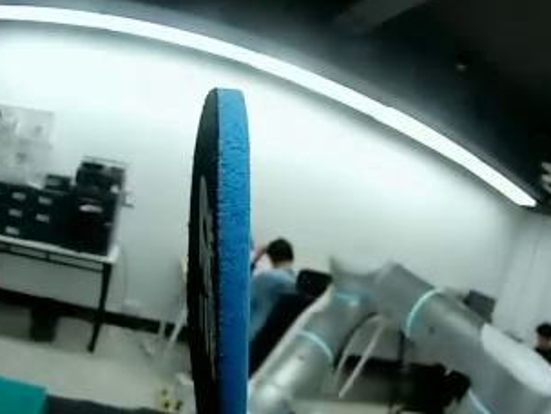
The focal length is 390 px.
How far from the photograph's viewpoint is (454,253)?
13.236ft

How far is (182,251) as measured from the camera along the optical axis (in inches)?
123.41

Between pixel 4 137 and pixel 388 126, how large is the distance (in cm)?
349.7

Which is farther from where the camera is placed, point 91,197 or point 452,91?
point 452,91

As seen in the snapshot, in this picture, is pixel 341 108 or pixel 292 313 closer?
pixel 292 313

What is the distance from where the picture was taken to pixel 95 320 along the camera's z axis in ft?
9.340

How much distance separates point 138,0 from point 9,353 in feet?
9.066

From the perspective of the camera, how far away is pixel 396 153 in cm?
373.4

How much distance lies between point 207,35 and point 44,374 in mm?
2567

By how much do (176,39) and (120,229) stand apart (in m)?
1.594

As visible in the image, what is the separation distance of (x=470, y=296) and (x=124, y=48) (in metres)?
4.328

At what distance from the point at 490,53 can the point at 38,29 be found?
391.1cm

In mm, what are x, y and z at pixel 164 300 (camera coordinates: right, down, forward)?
(-957, 785, 3115)

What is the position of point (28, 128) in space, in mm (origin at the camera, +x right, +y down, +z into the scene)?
(-1985, -764, 2657)

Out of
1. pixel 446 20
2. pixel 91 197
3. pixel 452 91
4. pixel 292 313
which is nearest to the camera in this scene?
pixel 292 313

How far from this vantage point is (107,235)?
2.558m

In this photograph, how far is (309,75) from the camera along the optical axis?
9.426 feet

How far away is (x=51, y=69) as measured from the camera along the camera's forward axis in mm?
2714

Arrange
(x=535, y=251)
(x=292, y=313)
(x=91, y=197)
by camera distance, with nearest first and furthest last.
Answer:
1. (x=292, y=313)
2. (x=91, y=197)
3. (x=535, y=251)

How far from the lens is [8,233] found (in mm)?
2310

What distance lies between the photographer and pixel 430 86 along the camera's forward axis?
131.39 inches

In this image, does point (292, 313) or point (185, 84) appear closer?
point (292, 313)

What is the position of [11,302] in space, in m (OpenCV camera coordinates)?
(-2.324, 0.731, 2.725)
